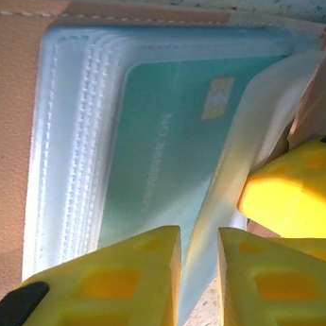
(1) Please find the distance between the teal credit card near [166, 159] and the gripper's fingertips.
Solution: 25 millimeters.
